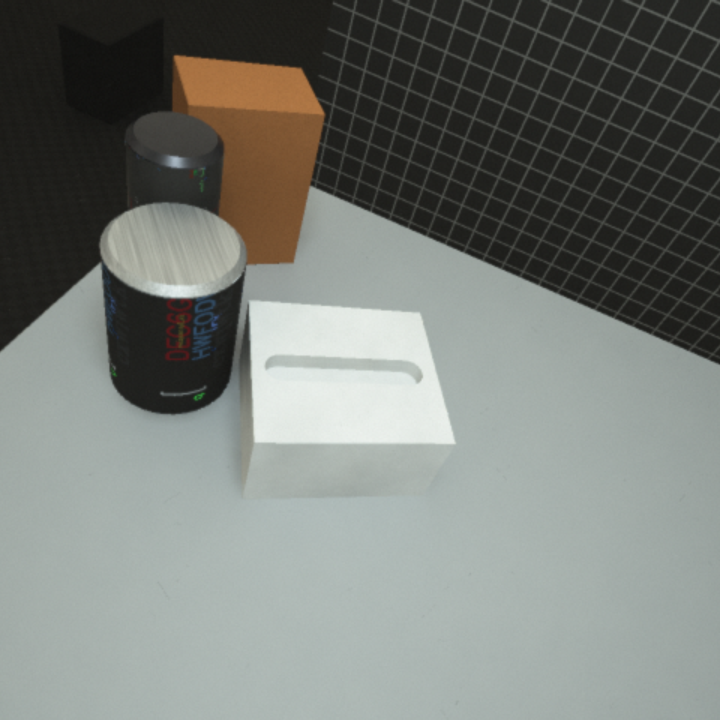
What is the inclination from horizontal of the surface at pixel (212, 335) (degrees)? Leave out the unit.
90
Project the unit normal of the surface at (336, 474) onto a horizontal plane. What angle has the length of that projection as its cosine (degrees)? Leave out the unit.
0
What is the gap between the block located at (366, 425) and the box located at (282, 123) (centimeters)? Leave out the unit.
9.7
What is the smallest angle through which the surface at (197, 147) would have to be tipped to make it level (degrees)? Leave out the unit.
1
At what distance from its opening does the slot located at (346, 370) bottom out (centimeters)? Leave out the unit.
1.1
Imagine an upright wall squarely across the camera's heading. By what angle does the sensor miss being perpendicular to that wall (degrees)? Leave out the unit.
43
